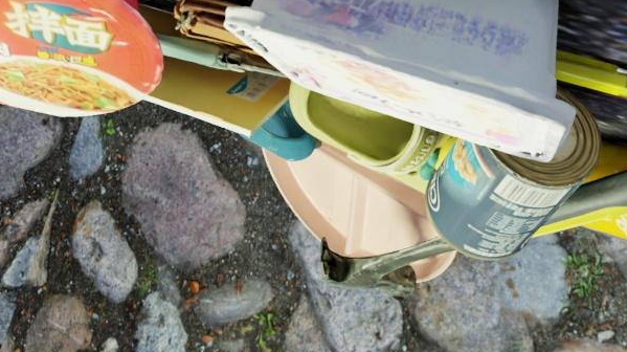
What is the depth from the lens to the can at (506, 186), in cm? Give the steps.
Edge pixels: (577, 100), (447, 242)
Actual span across the line of sight ≈ 12.1 cm
Apparent span = √((577 − 447)² + (242 − 100)²) = 193 px
Focal length ≈ 960 px
Depth = focal length × actual span ÷ apparent span = 960 × 12.1 ÷ 193 = 60.2 cm
